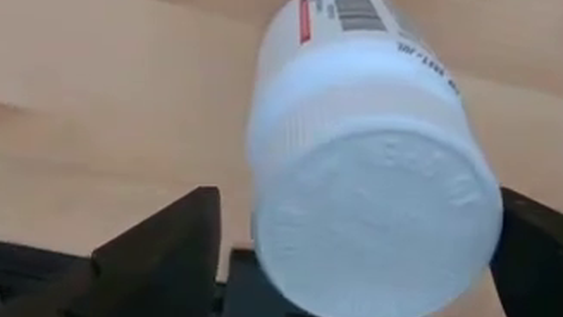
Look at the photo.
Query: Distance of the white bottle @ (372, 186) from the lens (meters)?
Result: Roughly 0.088 metres.
